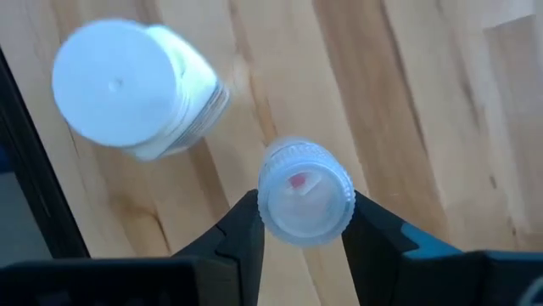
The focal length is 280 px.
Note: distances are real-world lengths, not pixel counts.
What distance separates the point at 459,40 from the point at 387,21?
49 millimetres

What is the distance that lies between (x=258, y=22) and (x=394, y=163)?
0.124 meters

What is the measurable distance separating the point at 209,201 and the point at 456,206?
16.7cm

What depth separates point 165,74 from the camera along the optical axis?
85 mm

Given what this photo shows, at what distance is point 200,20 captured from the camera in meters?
0.164

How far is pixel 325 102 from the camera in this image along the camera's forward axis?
0.568 ft

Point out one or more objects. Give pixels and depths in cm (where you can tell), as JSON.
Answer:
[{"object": "small clear bottle", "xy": [303, 202]}, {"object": "larger white bottle", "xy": [136, 89], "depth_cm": 8.4}]

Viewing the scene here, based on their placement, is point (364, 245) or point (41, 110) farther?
point (41, 110)

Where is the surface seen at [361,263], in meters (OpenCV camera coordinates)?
(0.025, 0.032, 0.081)

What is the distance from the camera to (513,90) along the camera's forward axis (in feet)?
0.587

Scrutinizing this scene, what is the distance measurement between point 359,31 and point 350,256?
137 millimetres

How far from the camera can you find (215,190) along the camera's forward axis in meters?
0.176

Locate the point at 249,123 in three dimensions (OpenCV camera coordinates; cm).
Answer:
(-1.7, -1.9, 17.3)

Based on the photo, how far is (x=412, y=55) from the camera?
0.173 metres

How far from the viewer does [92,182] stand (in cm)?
17.2

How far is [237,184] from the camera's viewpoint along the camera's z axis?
6.96 inches

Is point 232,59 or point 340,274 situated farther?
point 340,274

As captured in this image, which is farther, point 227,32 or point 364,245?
point 227,32
